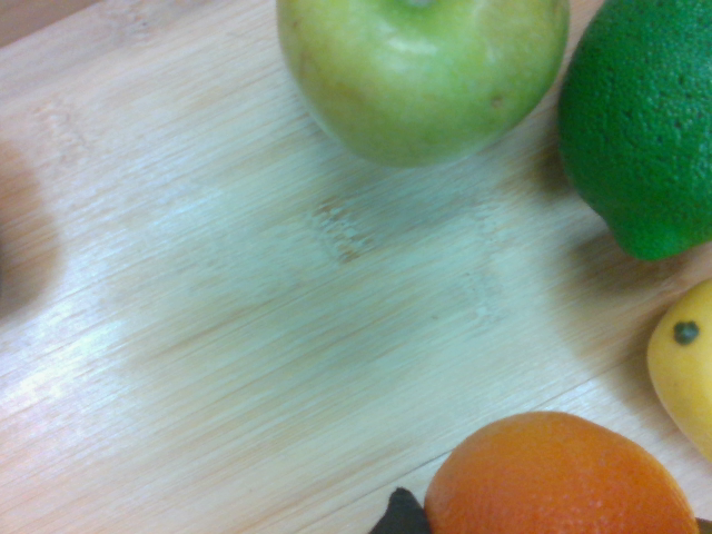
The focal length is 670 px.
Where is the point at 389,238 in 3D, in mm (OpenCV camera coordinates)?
(10, -7, 217)

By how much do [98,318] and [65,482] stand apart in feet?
0.173

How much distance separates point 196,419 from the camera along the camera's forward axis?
8.48 inches

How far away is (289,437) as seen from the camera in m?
0.219

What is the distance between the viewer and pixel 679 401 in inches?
7.31

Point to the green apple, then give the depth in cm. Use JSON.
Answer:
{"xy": [421, 69], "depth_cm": 14.6}

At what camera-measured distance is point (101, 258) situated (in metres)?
0.209

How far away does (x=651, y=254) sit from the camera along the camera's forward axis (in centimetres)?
18.0

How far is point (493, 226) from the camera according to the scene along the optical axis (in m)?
0.219

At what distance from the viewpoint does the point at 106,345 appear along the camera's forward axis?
0.692 ft

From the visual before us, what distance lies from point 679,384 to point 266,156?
0.136 m

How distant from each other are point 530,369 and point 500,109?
0.333 ft

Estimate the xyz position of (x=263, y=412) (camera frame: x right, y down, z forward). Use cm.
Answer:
(-3.0, 4.9, 21.7)

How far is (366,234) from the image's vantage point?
0.216 meters

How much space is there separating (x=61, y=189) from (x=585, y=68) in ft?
0.502
